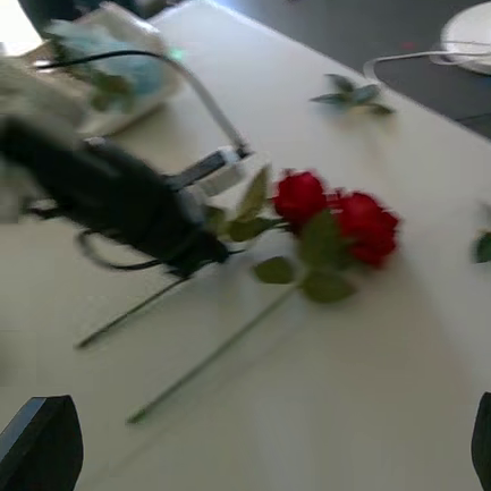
Q1. What's the range from the camera to the stem at pixel [144, 412]? (Unit: cm) No need to be exact.
A1. 43 cm

Q2. Not the length, the width: how wide is the red flower at pixel [373, 234]? (Unit: cm) No need to be exact.
A2. 5 cm

Q3. how big is the red flower at pixel [373, 234] lengthwise
(Unit: cm) No need to be exact.
A3. 9 cm

Q4. how far away is the red flower at pixel [373, 234] from the camera in this shot
(Unit: cm) No need to be exact.
A4. 45 cm

